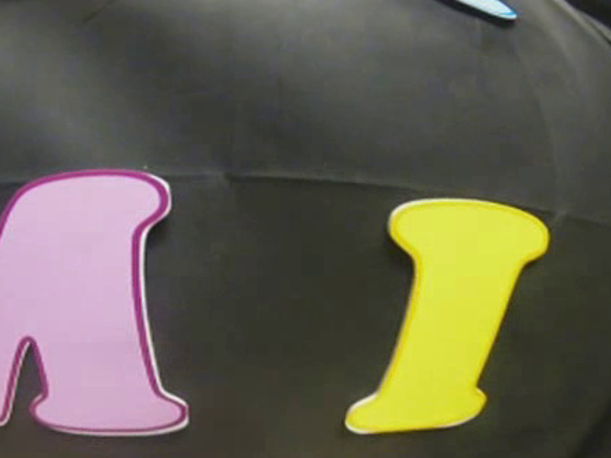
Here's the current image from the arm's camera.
Query: I want to know how far the spot at (x=68, y=253) is from the camera.
A: 8.8 centimeters B: 15.9 centimeters C: 28.6 centimeters
Result: C
Query: depth of the spot at (x=196, y=65)
A: 6.9 centimeters B: 59.5 centimeters C: 14.1 centimeters D: 29.0 centimeters
Result: D
Query: i need the depth for the spot at (x=391, y=90)
A: 148.2 centimeters B: 54.3 centimeters C: 32.9 centimeters D: 89.7 centimeters
Result: C
Query: What is the distance between the spot at (x=373, y=156) and the spot at (x=168, y=334), measured point to point?
A: 24.2 centimeters B: 11.7 centimeters C: 50.1 centimeters D: 103.6 centimeters
Result: A
Query: Determine the distance from the spot at (x=196, y=65) to the spot at (x=68, y=253).
A: 20.0 centimeters B: 38.2 centimeters C: 10.4 centimeters D: 73.2 centimeters
Result: A
Query: Judge whether the spot at (x=379, y=213) lies more than 68 centimeters away from the camera.
A: No B: Yes
Result: A
